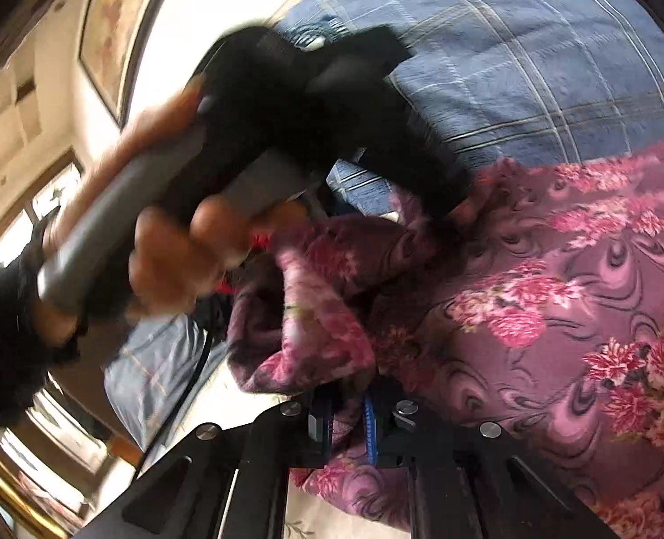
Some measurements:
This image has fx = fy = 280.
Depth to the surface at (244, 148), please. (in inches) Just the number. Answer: 4.1
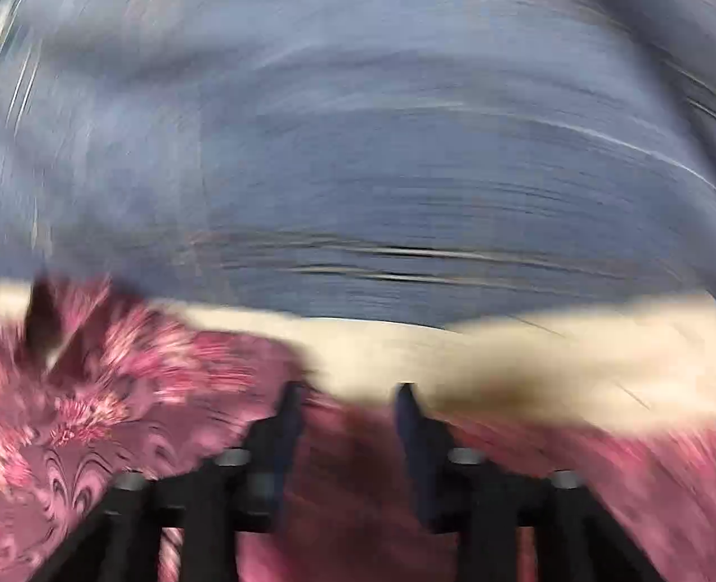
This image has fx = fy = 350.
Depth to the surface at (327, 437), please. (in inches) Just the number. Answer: 5.9
